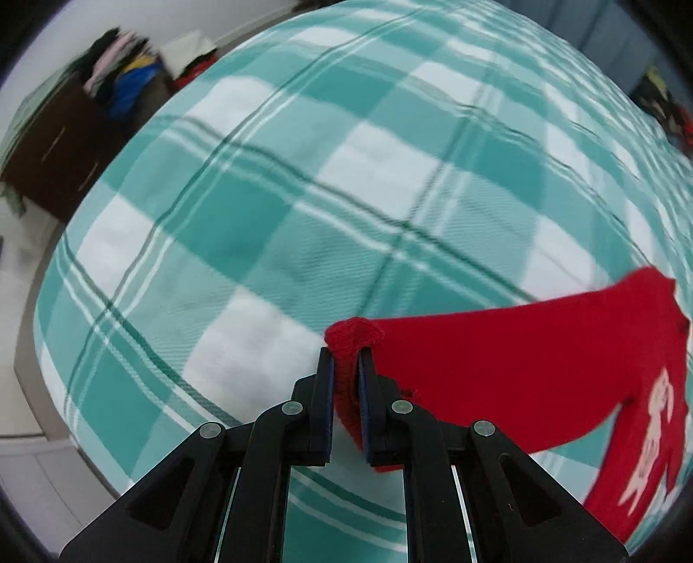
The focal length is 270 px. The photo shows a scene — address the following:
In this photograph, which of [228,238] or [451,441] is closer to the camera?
[451,441]

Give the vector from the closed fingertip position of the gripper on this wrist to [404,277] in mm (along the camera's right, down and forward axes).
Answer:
(40, -41, 38)

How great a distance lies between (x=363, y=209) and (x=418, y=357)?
0.105 metres

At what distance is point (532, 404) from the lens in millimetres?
127

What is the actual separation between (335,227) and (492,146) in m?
0.173

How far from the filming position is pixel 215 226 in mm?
172

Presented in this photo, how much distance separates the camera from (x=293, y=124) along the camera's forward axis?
7.67 inches

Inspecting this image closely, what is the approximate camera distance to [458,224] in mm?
178

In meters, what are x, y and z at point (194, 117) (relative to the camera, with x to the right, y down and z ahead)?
(-0.146, -0.167, 0.194)

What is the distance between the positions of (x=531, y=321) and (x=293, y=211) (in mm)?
180

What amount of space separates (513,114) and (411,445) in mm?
333

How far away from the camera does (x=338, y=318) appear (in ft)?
0.528

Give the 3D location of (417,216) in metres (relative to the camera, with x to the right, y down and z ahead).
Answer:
(0.053, -0.050, 0.180)

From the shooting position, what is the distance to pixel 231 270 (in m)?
0.165

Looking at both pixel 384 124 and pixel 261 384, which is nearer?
pixel 261 384

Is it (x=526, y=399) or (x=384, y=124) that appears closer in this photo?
(x=526, y=399)

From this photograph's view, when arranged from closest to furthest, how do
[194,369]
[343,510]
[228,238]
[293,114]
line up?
[343,510] → [194,369] → [228,238] → [293,114]

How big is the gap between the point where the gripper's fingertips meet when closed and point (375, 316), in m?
0.040

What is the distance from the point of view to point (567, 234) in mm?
173

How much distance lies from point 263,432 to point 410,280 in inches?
5.13

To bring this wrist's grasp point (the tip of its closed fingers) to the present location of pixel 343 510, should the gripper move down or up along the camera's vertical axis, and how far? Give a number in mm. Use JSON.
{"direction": "down", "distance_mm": 99}

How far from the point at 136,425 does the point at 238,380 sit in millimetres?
95

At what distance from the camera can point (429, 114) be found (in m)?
0.203

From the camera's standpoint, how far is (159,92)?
27.95 inches

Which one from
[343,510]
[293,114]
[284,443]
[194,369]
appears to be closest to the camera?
[284,443]

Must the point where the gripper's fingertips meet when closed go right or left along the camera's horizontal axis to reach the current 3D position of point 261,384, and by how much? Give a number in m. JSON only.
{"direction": "left", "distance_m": 0.048}

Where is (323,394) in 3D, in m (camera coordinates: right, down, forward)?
(-0.006, 0.035, 0.082)
